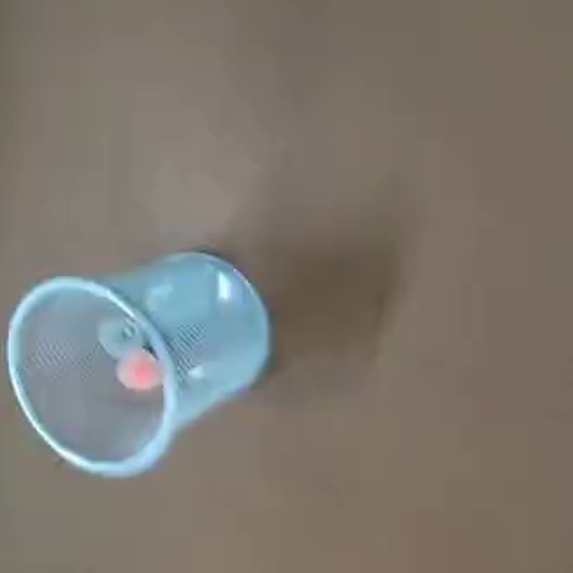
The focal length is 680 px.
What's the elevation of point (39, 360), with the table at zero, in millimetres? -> ~90 millimeters
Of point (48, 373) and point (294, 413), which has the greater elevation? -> Point (48, 373)
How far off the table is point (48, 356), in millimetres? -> ~86 millimeters
